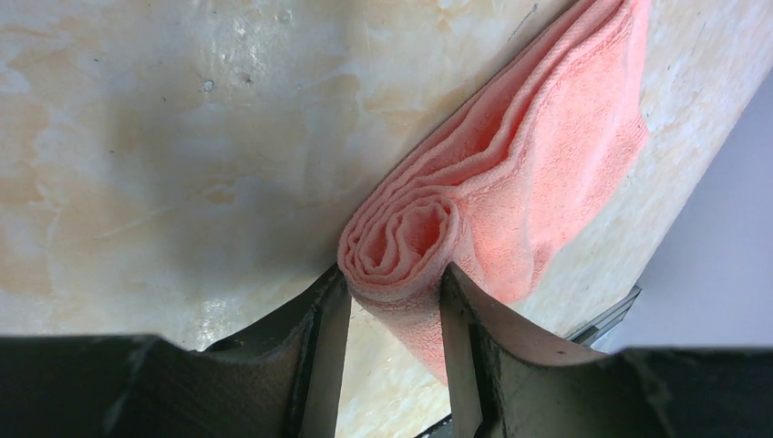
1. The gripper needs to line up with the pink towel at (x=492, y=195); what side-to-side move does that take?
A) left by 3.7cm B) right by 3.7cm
B) right by 3.7cm
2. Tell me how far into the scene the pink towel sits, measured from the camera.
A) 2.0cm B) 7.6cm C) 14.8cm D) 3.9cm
C) 14.8cm
